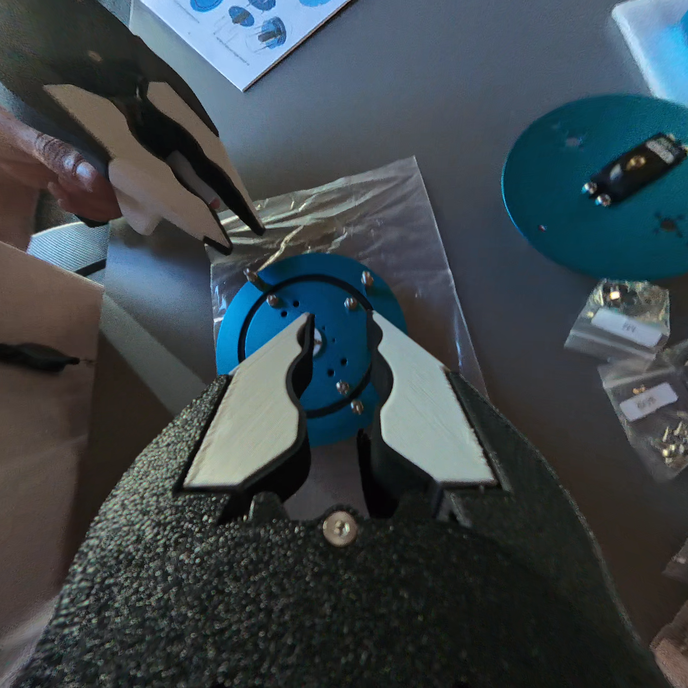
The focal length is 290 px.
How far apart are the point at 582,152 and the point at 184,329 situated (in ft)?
0.94

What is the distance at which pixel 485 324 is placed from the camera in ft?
0.62

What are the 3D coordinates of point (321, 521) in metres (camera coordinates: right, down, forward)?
(-0.004, 0.034, 0.055)

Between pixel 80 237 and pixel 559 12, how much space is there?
0.60 metres

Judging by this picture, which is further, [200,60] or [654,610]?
[200,60]

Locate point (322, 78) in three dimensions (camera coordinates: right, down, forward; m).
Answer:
(-0.019, -0.236, 0.256)

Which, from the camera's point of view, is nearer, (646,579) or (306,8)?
(646,579)

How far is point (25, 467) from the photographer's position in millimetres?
189

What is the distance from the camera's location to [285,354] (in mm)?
102

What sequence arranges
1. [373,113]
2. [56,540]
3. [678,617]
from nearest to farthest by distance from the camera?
1. [678,617]
2. [56,540]
3. [373,113]

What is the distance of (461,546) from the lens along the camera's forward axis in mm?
49

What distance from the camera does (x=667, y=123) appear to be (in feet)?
0.54

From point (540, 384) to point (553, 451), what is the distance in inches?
1.50

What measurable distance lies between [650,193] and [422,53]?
0.691ft

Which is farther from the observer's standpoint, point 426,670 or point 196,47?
point 196,47

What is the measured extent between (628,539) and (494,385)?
0.10 metres

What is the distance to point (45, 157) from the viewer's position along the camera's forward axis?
163 mm

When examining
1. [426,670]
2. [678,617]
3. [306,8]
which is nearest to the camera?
[426,670]

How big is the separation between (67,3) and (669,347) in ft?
1.25

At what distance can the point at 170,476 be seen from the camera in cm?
6.4

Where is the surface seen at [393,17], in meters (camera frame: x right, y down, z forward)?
(0.044, -0.293, 0.258)

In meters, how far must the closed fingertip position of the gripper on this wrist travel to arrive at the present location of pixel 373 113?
0.20

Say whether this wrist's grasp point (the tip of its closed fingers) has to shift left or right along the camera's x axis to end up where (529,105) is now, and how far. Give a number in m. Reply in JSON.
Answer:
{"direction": "right", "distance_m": 0.140}

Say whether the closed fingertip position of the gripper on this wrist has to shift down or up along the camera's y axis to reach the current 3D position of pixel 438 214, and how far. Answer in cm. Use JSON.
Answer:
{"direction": "up", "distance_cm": 7.9}

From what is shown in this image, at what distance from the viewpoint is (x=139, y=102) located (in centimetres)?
17.4

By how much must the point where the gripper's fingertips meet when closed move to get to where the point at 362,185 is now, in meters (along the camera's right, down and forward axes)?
(0.015, -0.108, 0.073)

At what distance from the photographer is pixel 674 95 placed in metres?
0.20
